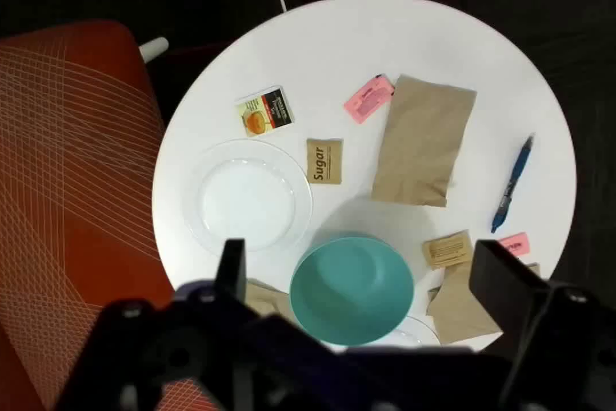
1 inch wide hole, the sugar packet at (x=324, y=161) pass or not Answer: Nope
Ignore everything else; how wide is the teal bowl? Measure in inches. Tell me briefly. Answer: The true width of the teal bowl is 6.7 inches.
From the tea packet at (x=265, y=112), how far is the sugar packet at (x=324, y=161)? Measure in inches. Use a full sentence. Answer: The actual distance between the tea packet at (x=265, y=112) and the sugar packet at (x=324, y=161) is close to 4.1 inches.
